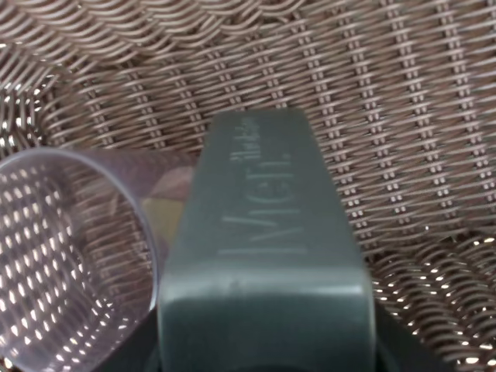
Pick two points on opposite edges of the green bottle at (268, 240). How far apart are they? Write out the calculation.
Physical size ≈ 3.2 cm
Endpoints: (175, 240), (354, 240)
Size in pixels = 354 − 175 = 179 px
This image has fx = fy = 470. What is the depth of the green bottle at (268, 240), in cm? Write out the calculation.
Depth = focal length × physical size ÷ size in pixels = 470 × 3.2 ÷ 179 = 8.4 cm
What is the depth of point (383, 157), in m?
0.229
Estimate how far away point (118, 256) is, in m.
0.237
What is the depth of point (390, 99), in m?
0.226
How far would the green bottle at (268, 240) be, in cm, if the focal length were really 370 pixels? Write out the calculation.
Depth = focal length × physical size ÷ size in pixels = 370 × 3.2 ÷ 179 = 6.6 cm
